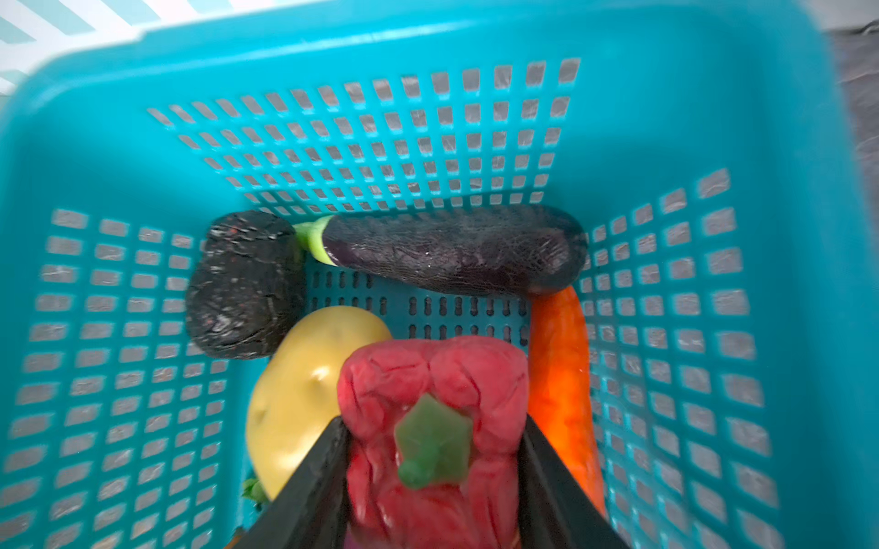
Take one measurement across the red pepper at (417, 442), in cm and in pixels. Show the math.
Physical span ≈ 4.5 cm
Opposite edges: (352, 442), (519, 442)
Span in pixels = 519 − 352 = 167 px
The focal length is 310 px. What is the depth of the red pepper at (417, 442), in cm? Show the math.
Depth = focal length × physical span ÷ span in pixels = 310 × 4.5 ÷ 167 = 8.4 cm
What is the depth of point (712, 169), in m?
0.09
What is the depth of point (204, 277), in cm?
14.2
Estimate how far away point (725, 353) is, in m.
0.08
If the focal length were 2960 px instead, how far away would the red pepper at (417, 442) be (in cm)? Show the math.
Depth = focal length × physical span ÷ span in pixels = 2960 × 4.5 ÷ 167 = 79.8 cm
